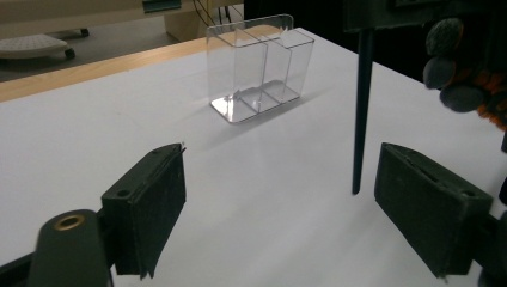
[INFO] the container breadth (centimeters): 13.4
[INFO] distance from camera to the container (centimeters): 29.2
